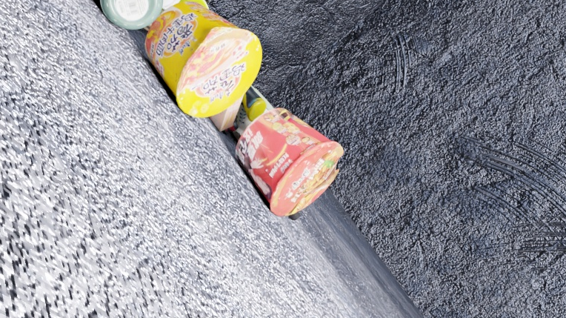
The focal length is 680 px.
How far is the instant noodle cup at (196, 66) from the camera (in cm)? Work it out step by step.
Edges: (148, 29), (251, 86)
Actual size ≈ 16.0 cm
Apparent size = √((251 − 148)² + (86 − 29)²) = 118 px
Distance from the camera = focal length × actual size / apparent size = 680 × 16.0 / 118 = 92.2 cm
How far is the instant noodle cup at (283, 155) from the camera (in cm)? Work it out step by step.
Edges: (250, 122), (321, 194)
Actual size ≈ 15.0 cm
Apparent size = √((321 − 250)² + (194 − 122)²) = 101 px
Distance from the camera = focal length × actual size / apparent size = 680 × 15.0 / 101 = 101.0 cm
